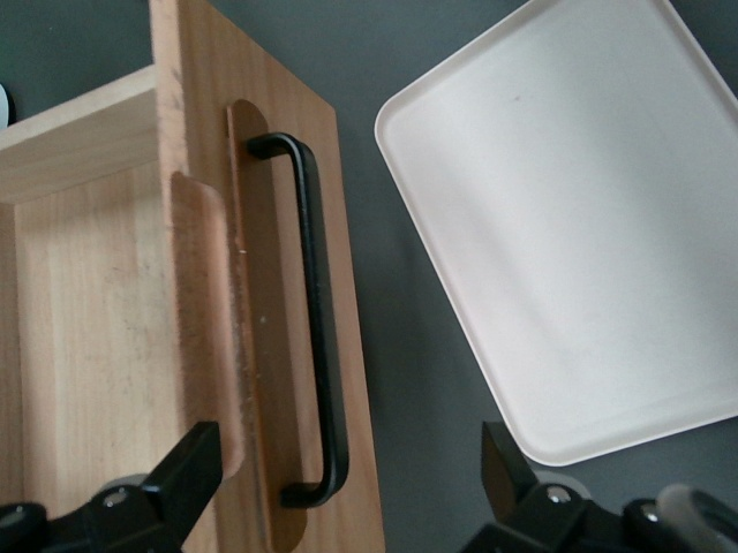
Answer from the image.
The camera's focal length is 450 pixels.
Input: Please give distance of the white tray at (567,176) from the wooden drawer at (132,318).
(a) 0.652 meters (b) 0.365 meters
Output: (b)
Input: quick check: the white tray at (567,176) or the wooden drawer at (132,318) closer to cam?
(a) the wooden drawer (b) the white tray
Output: (a)
